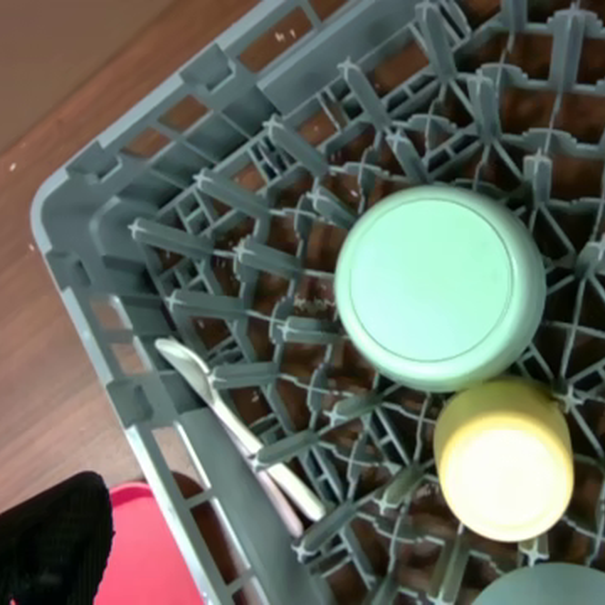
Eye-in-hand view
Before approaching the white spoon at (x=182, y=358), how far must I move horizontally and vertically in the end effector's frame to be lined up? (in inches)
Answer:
left 4.9in, down 4.3in
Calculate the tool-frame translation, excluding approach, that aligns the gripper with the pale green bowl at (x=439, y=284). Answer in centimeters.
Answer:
right 3.3cm, down 3.4cm
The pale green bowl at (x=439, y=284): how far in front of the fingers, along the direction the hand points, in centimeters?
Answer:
17.8cm
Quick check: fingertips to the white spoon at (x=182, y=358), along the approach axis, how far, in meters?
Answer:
0.234m
